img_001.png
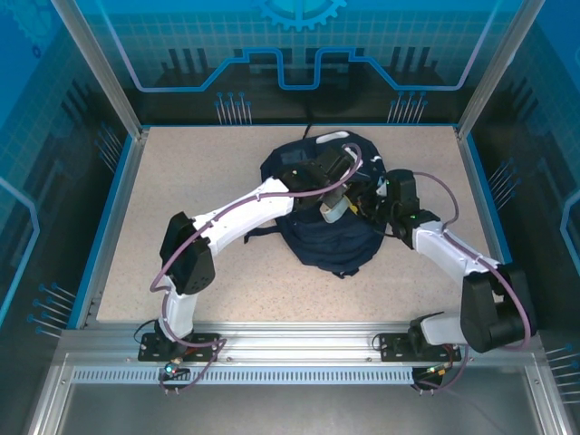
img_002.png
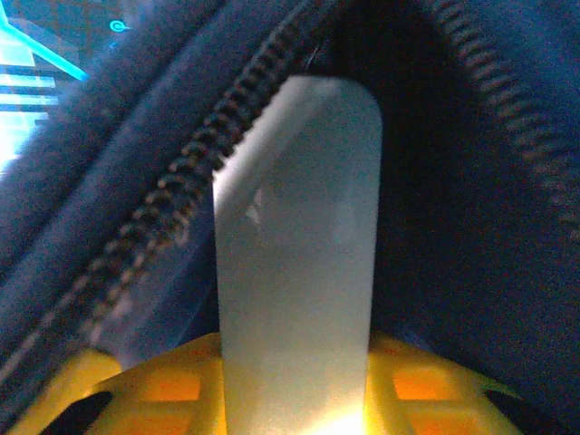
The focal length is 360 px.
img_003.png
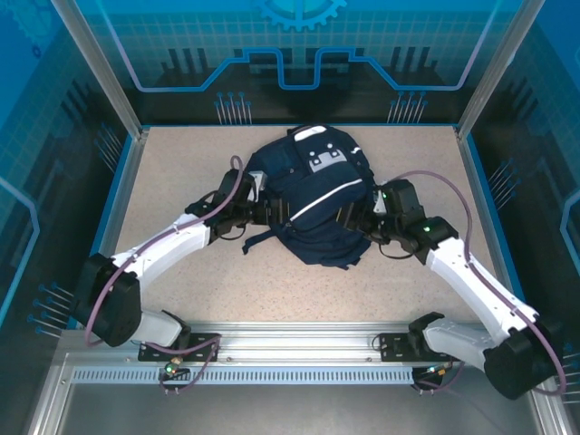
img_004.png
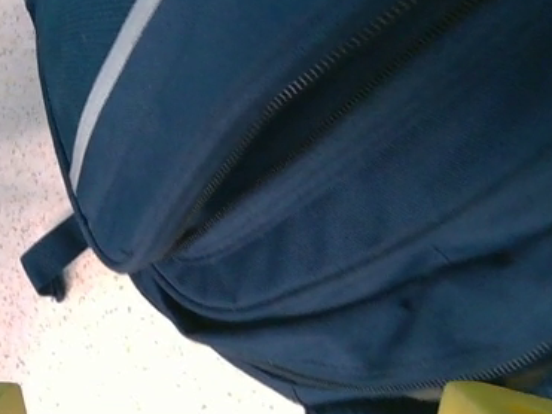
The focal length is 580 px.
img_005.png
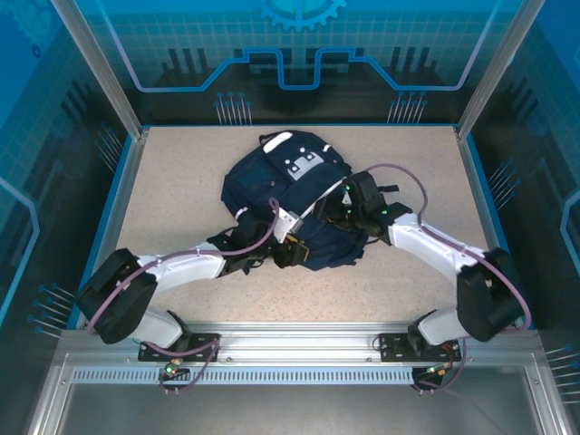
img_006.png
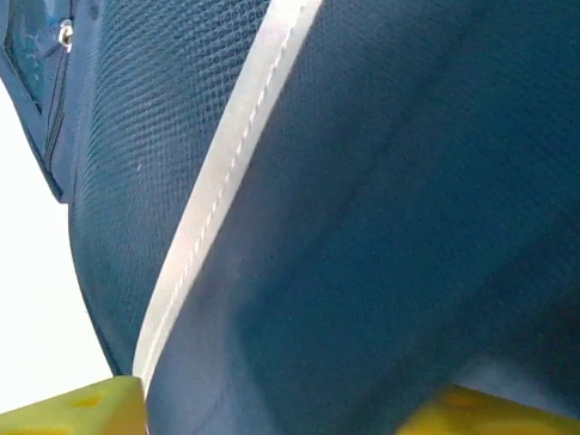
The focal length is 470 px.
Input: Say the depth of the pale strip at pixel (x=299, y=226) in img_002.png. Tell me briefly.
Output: Somewhere near 6.4 centimetres.
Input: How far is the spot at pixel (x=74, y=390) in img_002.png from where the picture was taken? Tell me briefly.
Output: I'd estimate 8.7 centimetres.
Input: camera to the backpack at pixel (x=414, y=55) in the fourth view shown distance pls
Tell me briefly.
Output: That's 14.7 centimetres.
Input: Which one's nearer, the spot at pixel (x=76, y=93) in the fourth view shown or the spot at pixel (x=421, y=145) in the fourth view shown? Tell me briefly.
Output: The spot at pixel (x=421, y=145) in the fourth view shown.
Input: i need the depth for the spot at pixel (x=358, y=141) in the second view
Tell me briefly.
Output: Its depth is about 6.4 centimetres.
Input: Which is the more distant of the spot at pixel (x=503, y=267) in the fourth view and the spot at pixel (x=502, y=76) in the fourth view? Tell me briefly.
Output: I think the spot at pixel (x=503, y=267) in the fourth view.
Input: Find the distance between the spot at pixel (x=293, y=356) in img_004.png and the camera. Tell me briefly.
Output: That's 20.9 centimetres.
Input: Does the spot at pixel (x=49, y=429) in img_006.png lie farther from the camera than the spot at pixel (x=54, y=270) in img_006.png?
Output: No
